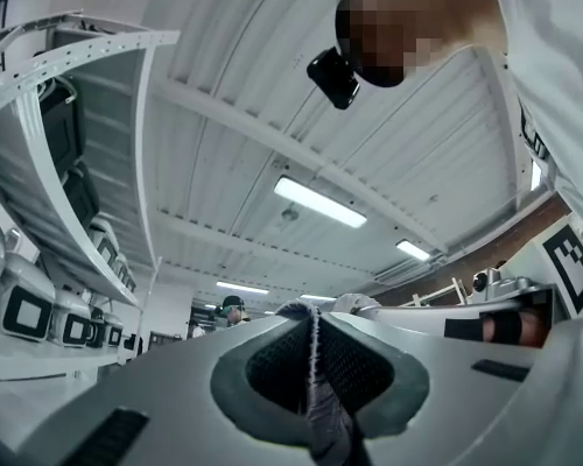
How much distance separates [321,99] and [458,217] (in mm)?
3276

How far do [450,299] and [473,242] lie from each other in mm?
1420

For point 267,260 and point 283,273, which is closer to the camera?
point 267,260

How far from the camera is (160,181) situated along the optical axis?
6.727 feet

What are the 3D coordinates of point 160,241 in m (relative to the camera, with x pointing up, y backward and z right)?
(-0.194, -3.227, -2.674)

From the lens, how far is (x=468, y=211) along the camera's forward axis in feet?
7.635

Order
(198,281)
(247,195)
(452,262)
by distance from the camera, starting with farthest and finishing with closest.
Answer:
(198,281)
(452,262)
(247,195)

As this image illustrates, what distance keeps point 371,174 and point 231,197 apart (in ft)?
5.999

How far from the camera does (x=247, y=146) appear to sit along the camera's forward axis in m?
1.711

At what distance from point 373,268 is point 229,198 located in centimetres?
370.9

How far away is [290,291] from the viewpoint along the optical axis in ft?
16.421

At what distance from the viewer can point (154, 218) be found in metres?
2.443

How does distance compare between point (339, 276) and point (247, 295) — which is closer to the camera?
point (339, 276)

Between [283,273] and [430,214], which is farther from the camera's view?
[283,273]

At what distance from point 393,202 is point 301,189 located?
59.60 inches

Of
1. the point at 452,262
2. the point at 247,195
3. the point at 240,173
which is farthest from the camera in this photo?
the point at 452,262

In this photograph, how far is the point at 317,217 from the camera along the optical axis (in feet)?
8.539

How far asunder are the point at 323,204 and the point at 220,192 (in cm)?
135.3

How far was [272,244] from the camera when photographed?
3222 mm

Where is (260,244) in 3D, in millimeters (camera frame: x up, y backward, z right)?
(-203, -3217, -565)

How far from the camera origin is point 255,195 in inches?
88.99

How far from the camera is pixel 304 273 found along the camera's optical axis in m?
4.142

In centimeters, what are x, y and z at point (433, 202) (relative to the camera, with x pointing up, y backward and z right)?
(47.9, -223.1, 221.7)
